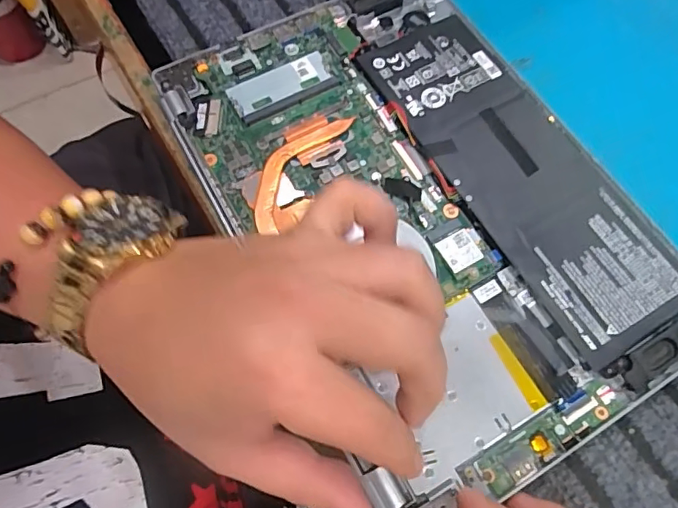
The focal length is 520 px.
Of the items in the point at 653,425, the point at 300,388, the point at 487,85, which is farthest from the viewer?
the point at 487,85

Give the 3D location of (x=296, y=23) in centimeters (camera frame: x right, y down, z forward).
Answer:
(-3.0, -16.5, 36.5)

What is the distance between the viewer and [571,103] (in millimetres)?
347

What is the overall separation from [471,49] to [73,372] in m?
0.332

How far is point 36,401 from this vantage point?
0.968 ft

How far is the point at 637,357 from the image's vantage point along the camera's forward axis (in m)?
0.268

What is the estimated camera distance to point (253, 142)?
1.082 ft

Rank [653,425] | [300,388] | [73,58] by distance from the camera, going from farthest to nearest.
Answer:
[73,58] > [653,425] > [300,388]

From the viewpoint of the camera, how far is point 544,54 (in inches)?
14.37

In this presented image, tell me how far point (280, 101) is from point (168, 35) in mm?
118

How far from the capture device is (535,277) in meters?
0.288

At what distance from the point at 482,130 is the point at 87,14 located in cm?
135.3

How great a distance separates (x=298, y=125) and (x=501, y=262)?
0.502ft

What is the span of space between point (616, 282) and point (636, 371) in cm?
4.8

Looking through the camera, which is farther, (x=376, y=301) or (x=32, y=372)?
(x=32, y=372)

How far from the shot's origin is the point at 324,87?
34.6cm

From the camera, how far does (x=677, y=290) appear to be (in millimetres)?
279

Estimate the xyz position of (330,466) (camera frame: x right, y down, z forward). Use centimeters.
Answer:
(-0.3, 8.5, 21.2)

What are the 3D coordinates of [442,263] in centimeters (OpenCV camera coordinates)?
(6.0, 0.5, 29.4)

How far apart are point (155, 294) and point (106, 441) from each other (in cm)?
15.6

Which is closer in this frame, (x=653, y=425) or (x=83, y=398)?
(x=653, y=425)

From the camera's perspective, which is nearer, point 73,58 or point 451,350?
point 451,350

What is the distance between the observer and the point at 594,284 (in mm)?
283
